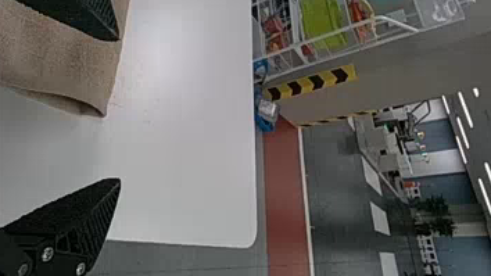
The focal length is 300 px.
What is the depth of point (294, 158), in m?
3.149
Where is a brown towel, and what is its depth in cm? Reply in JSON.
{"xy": [46, 60], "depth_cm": 27.1}
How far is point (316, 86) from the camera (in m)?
2.461
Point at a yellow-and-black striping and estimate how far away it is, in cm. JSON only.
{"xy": [336, 76], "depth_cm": 237.8}
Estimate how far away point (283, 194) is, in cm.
272.4
